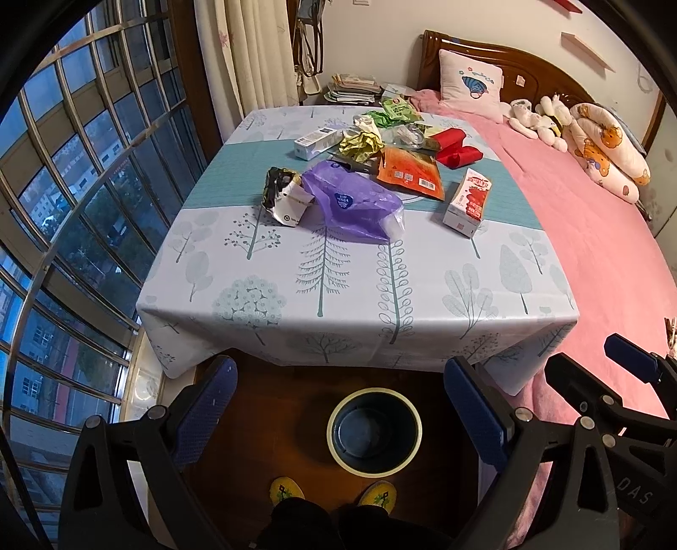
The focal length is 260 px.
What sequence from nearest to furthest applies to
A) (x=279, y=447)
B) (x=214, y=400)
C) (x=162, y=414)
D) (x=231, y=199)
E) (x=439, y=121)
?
(x=162, y=414) → (x=214, y=400) → (x=231, y=199) → (x=439, y=121) → (x=279, y=447)

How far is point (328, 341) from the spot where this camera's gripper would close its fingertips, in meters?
0.189

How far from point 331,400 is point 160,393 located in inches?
21.76

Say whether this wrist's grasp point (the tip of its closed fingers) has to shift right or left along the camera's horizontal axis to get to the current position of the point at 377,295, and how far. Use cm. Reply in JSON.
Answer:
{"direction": "right", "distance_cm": 4.6}

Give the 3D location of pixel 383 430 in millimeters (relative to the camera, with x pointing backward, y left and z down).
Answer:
(-761, -150, 475)

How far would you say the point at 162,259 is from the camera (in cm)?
32.9

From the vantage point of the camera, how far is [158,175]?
2.062ft

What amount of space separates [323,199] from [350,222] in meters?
0.045

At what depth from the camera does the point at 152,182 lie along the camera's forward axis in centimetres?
60.8

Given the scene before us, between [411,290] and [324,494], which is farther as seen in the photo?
[324,494]

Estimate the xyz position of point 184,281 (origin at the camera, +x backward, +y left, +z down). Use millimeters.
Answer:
(-308, 206, -7)

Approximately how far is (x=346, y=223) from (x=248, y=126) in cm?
46.9

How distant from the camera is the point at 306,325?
0.285 m

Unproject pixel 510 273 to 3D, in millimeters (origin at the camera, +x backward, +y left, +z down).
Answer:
(-312, -244, -18)

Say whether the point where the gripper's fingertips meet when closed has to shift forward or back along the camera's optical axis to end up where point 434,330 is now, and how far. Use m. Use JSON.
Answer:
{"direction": "forward", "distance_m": 0.152}

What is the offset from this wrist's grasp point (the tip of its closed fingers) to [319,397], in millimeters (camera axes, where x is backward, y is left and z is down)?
(-712, 62, 347)

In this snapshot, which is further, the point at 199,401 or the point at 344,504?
the point at 344,504

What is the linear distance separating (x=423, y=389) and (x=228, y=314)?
2.570 feet

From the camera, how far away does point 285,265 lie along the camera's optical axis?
319 mm

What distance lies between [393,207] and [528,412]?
29.2 centimetres

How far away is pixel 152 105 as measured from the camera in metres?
0.492

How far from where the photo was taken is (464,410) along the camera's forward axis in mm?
87

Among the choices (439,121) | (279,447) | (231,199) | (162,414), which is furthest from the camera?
(279,447)

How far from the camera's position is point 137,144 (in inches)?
19.42

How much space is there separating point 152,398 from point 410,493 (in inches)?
33.46

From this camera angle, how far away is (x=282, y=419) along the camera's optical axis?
2.620ft

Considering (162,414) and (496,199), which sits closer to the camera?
(162,414)
